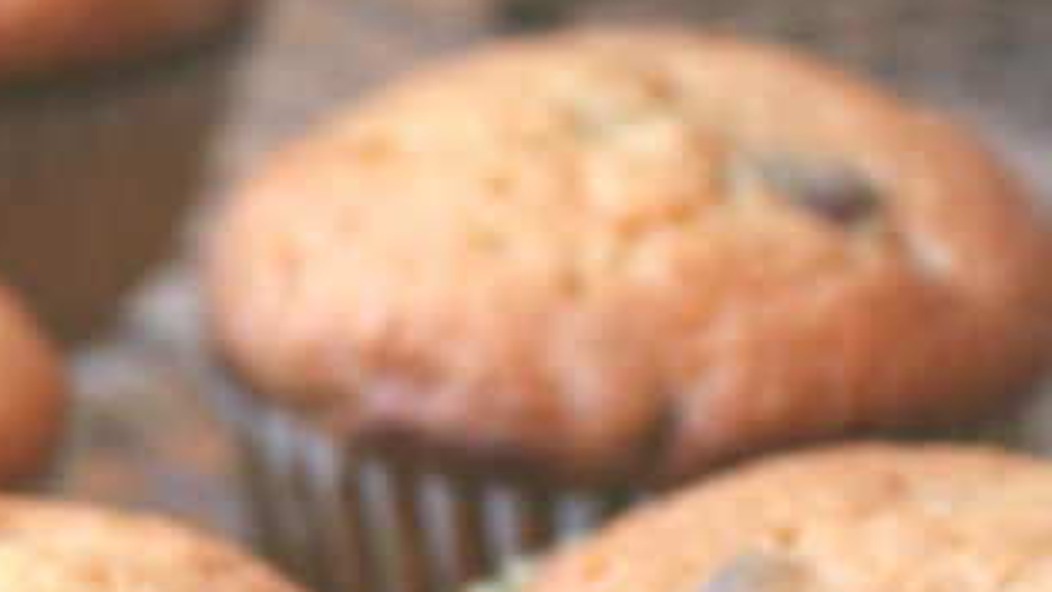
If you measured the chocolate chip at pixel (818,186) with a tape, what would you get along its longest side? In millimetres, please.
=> About 11 mm
